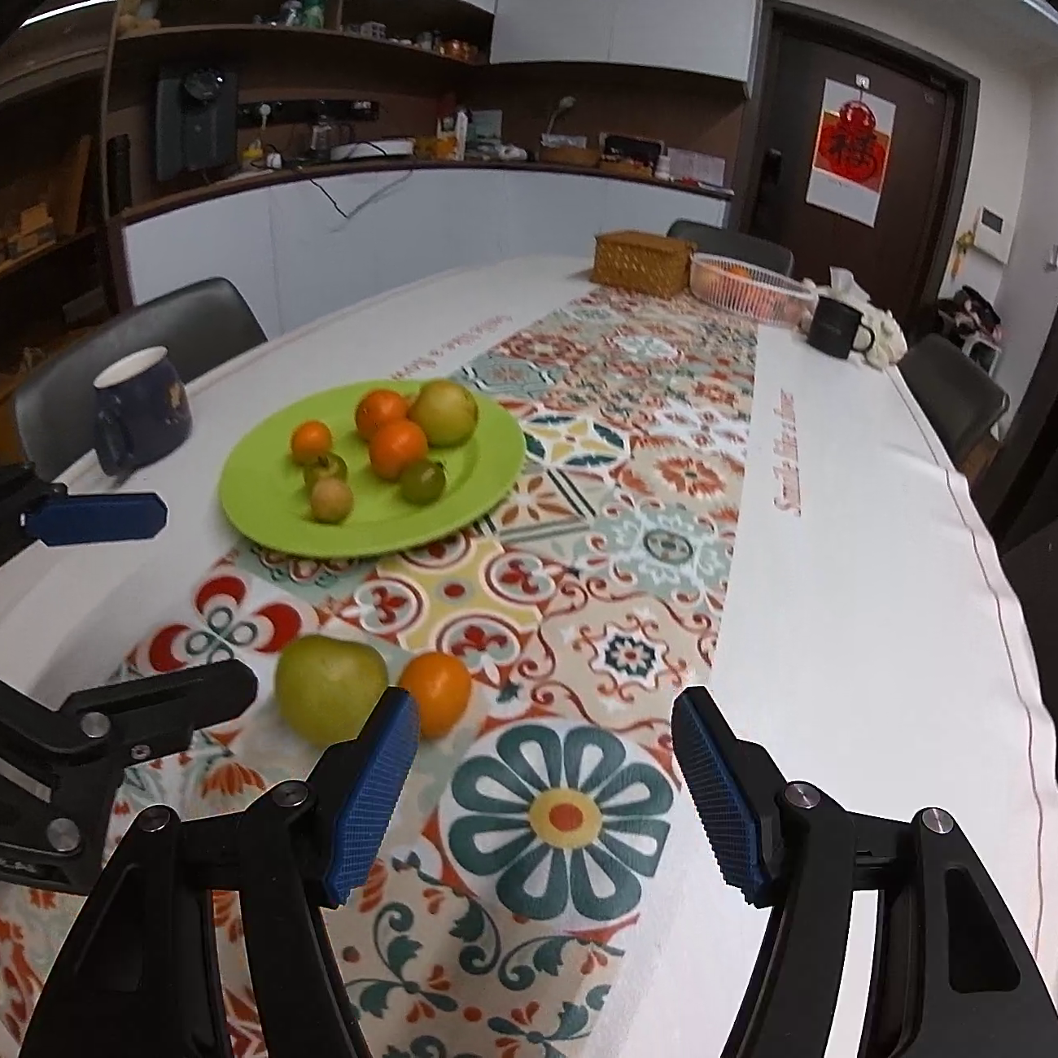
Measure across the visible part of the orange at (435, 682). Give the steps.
Actual span ≈ 3.2 cm
Opposite edges: (422, 653), (454, 725)
Apparent span = √((454 − 422)² + (725 − 653)²) = 79 px
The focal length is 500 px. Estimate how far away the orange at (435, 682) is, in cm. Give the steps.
Distance from the camera = focal length × actual span / apparent span = 500 × 3.2 / 79 = 20.3 cm
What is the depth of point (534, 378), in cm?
47.2
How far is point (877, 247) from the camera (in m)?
1.527
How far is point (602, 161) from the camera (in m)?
1.511
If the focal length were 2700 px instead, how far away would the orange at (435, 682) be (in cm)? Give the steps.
Distance from the camera = focal length × actual span / apparent span = 2700 × 3.2 / 79 = 109.4 cm
